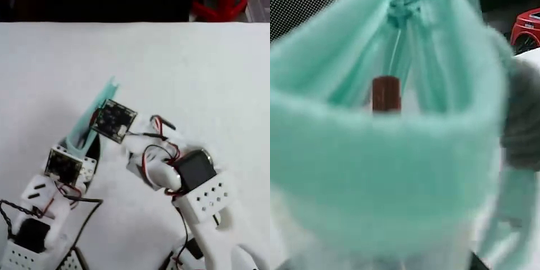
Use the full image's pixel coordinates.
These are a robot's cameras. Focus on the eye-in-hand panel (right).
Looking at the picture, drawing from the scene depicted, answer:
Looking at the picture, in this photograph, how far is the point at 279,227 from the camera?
0.299 metres

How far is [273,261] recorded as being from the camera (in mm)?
268

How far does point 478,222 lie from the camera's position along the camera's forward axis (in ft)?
0.871

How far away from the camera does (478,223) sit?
0.265m

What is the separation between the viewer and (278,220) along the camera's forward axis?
1.006 feet

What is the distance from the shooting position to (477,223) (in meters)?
0.265
